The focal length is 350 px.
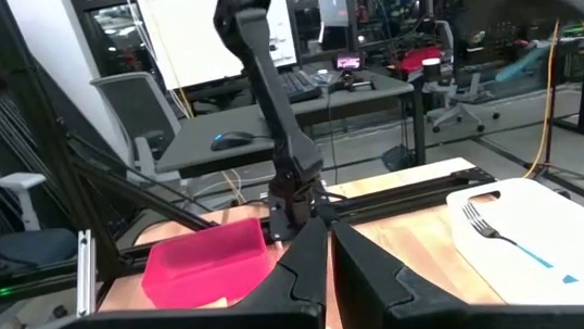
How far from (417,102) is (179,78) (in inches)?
82.76

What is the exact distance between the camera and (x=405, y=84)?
1.06 m

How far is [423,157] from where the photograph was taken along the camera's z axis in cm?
271.1

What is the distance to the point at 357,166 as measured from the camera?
3.03 meters

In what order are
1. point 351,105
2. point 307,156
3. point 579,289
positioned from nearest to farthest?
point 579,289 < point 307,156 < point 351,105

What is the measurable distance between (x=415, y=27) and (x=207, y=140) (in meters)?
2.27

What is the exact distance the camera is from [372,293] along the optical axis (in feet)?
0.21

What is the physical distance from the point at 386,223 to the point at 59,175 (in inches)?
22.13

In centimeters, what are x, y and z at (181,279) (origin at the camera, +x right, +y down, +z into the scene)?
(-15.8, 16.6, 50.5)

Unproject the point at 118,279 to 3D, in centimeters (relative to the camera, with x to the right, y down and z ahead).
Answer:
(-31.9, 21.2, 64.7)

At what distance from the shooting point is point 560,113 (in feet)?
10.54

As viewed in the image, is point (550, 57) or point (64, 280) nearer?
point (64, 280)

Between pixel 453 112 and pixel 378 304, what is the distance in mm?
3736

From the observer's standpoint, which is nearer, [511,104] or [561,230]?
[561,230]

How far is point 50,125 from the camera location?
0.54 metres

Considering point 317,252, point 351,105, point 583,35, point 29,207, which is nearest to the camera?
point 317,252

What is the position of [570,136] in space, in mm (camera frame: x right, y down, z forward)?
(2317, -235, 2834)

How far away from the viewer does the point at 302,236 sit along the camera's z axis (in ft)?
0.30

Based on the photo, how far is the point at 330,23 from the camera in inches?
49.24

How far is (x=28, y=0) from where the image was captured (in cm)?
275.5

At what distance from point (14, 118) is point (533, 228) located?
2.99 metres

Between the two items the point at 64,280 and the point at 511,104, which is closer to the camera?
the point at 64,280

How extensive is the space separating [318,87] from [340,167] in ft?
6.54
